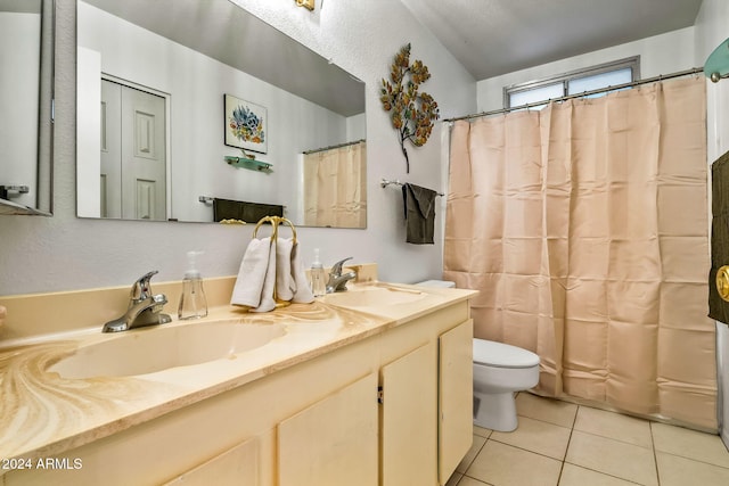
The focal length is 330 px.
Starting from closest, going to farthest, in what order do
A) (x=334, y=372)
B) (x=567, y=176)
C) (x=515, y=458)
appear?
1. (x=334, y=372)
2. (x=515, y=458)
3. (x=567, y=176)

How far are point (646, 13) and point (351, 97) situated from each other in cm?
198

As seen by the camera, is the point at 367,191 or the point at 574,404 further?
the point at 574,404

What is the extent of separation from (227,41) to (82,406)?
1131mm

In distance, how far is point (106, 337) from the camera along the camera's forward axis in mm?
741

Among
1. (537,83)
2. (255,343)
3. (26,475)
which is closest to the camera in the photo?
(26,475)

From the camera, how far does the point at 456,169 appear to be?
7.70ft

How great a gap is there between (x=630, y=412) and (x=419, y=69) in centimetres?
234

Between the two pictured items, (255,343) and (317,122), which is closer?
(255,343)

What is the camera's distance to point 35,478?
0.36 metres

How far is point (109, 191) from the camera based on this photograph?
850 mm

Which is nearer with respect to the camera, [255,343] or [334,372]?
[334,372]

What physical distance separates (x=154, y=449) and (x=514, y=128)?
2352 mm

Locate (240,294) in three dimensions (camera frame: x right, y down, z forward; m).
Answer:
(-0.37, 0.15, 0.98)

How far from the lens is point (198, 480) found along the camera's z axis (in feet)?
1.60

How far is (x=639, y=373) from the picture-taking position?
1.80 metres

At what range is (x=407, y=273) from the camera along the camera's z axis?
202cm

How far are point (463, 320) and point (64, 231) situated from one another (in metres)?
1.28

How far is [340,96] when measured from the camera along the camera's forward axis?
1.54m

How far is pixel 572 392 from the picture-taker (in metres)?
1.98

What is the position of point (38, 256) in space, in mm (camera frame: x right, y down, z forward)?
(-737, 31, 747)

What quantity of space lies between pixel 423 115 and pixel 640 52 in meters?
1.68

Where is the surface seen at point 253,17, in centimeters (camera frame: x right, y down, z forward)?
(-40, -81, 118)
